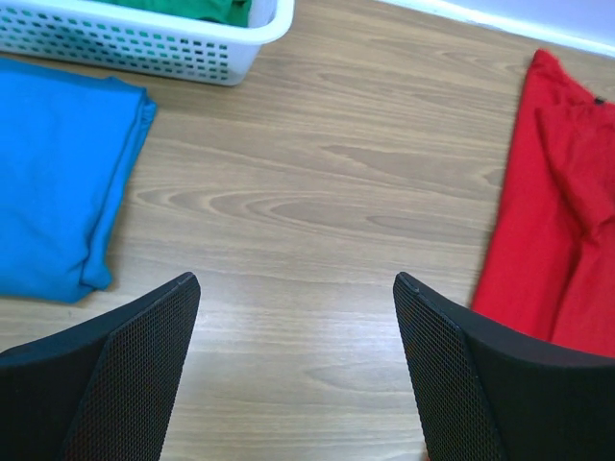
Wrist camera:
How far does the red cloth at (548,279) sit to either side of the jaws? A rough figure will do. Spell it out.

Twenty-six centimetres right

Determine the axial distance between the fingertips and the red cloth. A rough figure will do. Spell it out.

Thirteen centimetres

